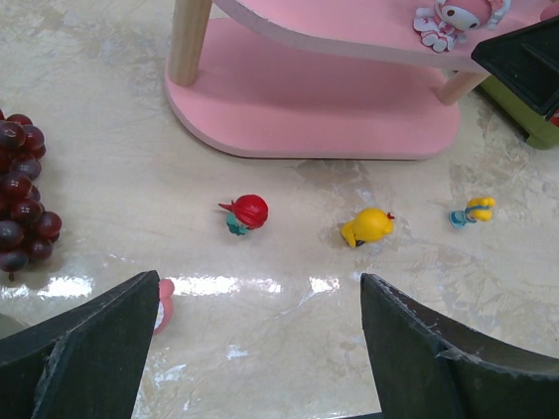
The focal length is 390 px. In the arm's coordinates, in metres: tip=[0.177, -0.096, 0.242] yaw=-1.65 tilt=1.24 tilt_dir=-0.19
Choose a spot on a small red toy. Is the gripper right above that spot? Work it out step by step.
Small red toy: pixel (247, 215)
Where the gripper would land: (190, 335)
Error right in the picture ≈ 0.039 m
Error up in the picture ≈ 0.104 m
Picture right, in the arm's axes = (cos(yaw), sin(yaw)) = (cos(-1.65), sin(-1.65)) = (-0.079, -0.997)
Picture up, in the arm's axes = (-sin(yaw), cos(yaw)) = (0.997, -0.079)
Move = error right · picture right + error up · picture up = 0.039 · (-0.079, -0.997) + 0.104 · (0.997, -0.079) = (0.101, -0.047) m
Goal = tip + move = (0.177, -0.096) + (0.101, -0.047) = (0.278, -0.143) m
Distance to move = √(0.101² + (-0.047)²) = 0.111 m
Lined up (within 0.02 m)? 0.111 ≥ 0.02, so no
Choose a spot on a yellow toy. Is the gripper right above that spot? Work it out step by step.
Yellow toy: pixel (370, 225)
Where the gripper would land: (190, 335)
Error right in the picture ≈ 0.167 m
Error up in the picture ≈ 0.109 m
Picture right, in the arm's axes = (cos(yaw), sin(yaw)) = (cos(-1.65), sin(-1.65)) = (-0.079, -0.997)
Picture up, in the arm's axes = (-sin(yaw), cos(yaw)) = (0.997, -0.079)
Move = error right · picture right + error up · picture up = 0.167 · (-0.079, -0.997) + 0.109 · (0.997, -0.079) = (0.095, -0.175) m
Goal = tip + move = (0.177, -0.096) + (0.095, -0.175) = (0.272, -0.271) m
Distance to move = √(0.095² + (-0.175)²) = 0.199 m
Lined up (within 0.02 m)? 0.199 ≥ 0.02, so no
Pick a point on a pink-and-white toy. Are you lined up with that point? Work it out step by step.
Pink-and-white toy: pixel (470, 3)
Where the gripper would land: (190, 335)
Error right in the picture ≈ 0.143 m
Error up in the picture ≈ 0.200 m
Picture right, in the arm's axes = (cos(yaw), sin(yaw)) = (cos(-1.65), sin(-1.65)) = (-0.079, -0.997)
Picture up, in the arm's axes = (-sin(yaw), cos(yaw)) = (0.997, -0.079)
Move = error right · picture right + error up · picture up = 0.143 · (-0.079, -0.997) + 0.200 · (0.997, -0.079) = (0.188, -0.158) m
Goal = tip + move = (0.177, -0.096) + (0.188, -0.158) = (0.365, -0.254) m
Distance to move = √(0.188² + (-0.158)²) = 0.246 m
Lined up (within 0.02 m)? 0.246 ≥ 0.02, so no
